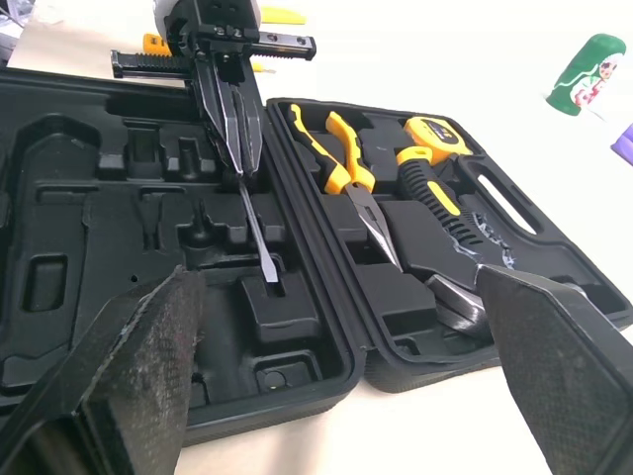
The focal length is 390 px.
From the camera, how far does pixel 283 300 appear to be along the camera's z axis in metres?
0.182

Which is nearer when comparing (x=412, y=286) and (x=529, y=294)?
(x=529, y=294)

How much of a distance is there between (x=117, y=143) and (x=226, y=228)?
0.296ft

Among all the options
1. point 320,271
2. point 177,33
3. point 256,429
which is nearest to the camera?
point 256,429

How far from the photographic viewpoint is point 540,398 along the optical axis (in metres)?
0.071

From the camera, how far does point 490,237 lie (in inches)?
10.10

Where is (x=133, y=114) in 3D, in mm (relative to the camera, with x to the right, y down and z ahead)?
(-129, -85, 268)

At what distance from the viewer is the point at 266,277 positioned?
0.187 metres

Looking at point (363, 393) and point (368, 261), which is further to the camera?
point (368, 261)

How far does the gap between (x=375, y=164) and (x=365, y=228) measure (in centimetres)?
7.1

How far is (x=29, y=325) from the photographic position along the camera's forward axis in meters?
0.151

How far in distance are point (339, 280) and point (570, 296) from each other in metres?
0.131

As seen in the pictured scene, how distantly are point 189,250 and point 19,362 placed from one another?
0.272 ft

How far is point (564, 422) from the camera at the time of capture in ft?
0.213

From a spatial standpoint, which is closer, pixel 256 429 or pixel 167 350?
pixel 167 350

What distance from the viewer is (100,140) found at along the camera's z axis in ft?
0.751

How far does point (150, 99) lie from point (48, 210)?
0.111 meters

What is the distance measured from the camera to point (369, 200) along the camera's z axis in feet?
0.819

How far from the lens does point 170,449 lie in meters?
0.070

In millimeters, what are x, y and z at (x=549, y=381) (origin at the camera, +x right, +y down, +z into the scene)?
(41, 26, 69)

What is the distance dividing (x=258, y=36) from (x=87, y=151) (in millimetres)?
122

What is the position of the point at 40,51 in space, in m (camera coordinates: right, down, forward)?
(-0.231, -0.152, 0.318)

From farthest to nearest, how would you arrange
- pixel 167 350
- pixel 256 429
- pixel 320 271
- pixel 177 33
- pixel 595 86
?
pixel 595 86 > pixel 177 33 > pixel 320 271 > pixel 256 429 > pixel 167 350
